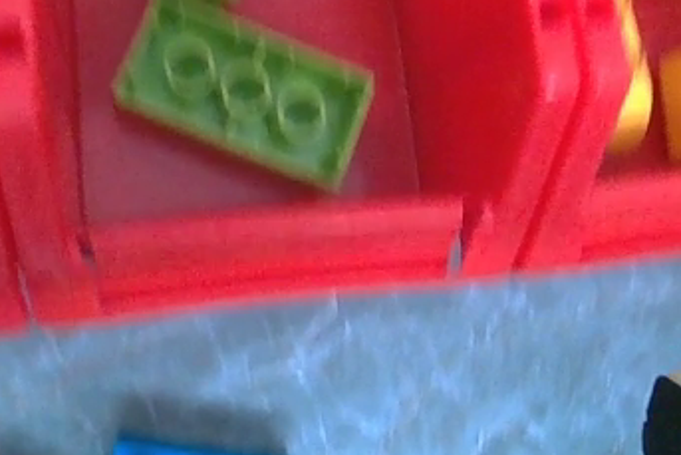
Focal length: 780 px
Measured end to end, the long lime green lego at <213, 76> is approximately 6.4 centimeters.
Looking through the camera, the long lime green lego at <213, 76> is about 20.7 centimeters away.
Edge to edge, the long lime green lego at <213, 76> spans 3.3 centimeters.
